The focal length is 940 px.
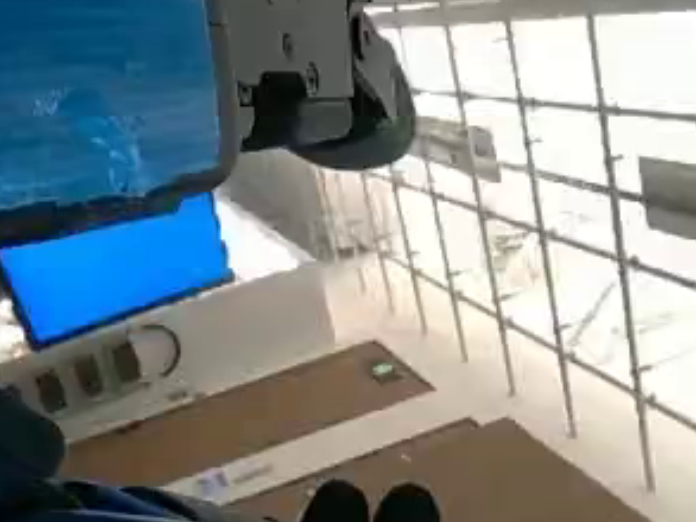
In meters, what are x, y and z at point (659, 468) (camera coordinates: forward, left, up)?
(3.350, -1.083, -0.733)

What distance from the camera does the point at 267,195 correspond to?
522.5 cm

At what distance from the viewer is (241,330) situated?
477.6 cm

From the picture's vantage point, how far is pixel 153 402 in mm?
4642

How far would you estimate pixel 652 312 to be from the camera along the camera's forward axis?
3.44m

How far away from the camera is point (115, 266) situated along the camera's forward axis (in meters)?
1.37

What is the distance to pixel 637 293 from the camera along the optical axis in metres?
3.49

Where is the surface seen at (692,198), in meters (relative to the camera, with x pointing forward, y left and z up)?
(3.092, -1.070, 0.189)

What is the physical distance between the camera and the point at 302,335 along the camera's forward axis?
4.85m

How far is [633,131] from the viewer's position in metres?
3.28

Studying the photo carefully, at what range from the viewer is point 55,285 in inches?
53.34
